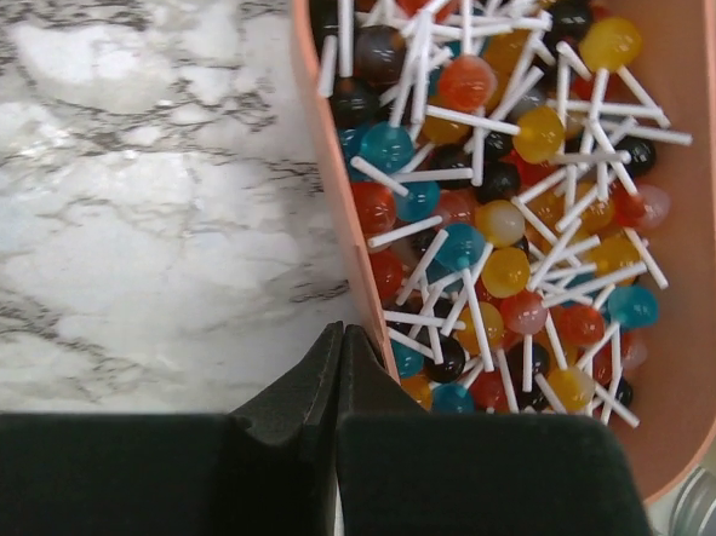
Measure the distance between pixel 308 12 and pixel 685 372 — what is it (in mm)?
157

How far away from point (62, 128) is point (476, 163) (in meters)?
0.116

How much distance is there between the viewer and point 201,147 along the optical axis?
14.1cm

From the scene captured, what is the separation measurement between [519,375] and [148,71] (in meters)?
0.145

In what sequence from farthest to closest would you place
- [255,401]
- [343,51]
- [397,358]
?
1. [397,358]
2. [343,51]
3. [255,401]

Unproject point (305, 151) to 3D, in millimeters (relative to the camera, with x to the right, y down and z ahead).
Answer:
(-16, -36, 147)

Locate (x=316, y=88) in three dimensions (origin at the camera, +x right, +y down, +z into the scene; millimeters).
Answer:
(-10, -43, 114)

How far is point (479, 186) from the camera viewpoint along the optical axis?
0.138 metres

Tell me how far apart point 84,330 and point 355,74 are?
11.1cm

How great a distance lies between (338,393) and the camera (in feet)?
0.307

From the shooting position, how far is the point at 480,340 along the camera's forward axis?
14.3cm

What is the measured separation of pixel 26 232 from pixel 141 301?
0.037 m

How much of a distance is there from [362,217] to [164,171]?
6.1 cm

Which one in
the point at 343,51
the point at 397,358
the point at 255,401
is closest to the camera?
the point at 255,401

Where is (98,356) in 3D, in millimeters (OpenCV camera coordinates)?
(-81, 28, 148)

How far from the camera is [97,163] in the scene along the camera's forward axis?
0.137 meters

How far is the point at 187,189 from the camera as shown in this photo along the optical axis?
0.469 ft

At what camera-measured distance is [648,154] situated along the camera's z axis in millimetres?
137

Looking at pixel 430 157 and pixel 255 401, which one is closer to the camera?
pixel 255 401

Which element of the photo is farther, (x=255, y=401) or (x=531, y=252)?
(x=531, y=252)

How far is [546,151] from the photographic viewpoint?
0.433 feet

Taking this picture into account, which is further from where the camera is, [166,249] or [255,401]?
[166,249]

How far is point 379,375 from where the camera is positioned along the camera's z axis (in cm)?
10.0
